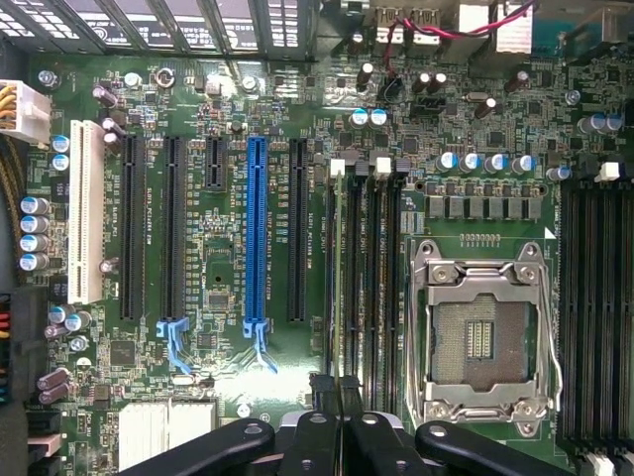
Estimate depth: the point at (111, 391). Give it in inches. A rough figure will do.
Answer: 8
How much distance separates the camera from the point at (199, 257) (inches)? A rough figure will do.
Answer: 8
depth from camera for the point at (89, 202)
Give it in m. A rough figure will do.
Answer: 0.18
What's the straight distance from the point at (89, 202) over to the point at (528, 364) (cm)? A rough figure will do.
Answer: 24
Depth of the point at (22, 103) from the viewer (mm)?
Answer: 172
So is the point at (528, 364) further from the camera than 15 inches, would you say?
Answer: no
